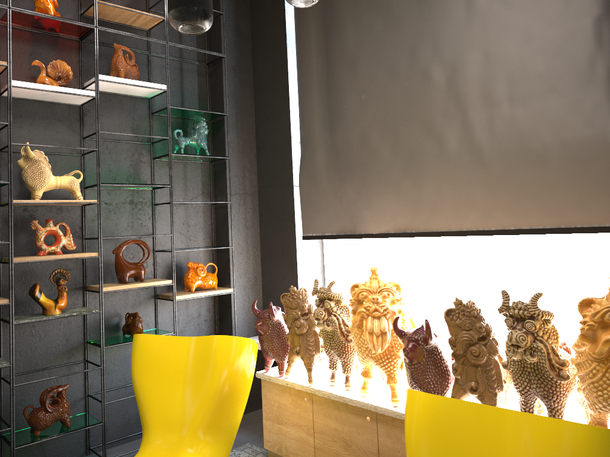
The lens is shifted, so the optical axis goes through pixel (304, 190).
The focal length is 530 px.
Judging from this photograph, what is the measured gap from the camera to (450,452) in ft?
4.79

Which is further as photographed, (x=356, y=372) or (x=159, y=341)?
(x=356, y=372)

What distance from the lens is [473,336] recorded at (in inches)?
83.5

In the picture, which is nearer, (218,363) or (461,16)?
(218,363)

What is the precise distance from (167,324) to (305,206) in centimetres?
132

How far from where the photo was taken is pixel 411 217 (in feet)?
10.3

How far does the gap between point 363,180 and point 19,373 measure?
2399mm

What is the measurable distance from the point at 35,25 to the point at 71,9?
0.31 m

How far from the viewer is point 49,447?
3235 millimetres

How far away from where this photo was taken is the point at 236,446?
3408 millimetres

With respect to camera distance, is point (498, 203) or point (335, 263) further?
point (335, 263)

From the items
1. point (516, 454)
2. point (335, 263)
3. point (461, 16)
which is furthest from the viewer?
point (335, 263)

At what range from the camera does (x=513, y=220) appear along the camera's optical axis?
106 inches

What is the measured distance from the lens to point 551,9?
2.56m

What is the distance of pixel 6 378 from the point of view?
311 cm

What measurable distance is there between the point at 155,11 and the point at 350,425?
316 centimetres

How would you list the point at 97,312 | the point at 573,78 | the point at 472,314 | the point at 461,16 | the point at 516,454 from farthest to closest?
the point at 97,312
the point at 461,16
the point at 573,78
the point at 472,314
the point at 516,454

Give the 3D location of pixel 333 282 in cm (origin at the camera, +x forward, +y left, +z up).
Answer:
(274, -15, -48)

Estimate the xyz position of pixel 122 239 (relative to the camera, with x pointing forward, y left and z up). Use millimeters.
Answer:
(3655, 1266, -341)

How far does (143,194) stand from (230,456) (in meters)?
1.84

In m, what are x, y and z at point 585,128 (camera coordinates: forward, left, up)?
(2.43, -1.30, 0.29)

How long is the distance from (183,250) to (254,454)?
4.56 ft

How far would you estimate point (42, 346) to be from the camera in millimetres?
3256
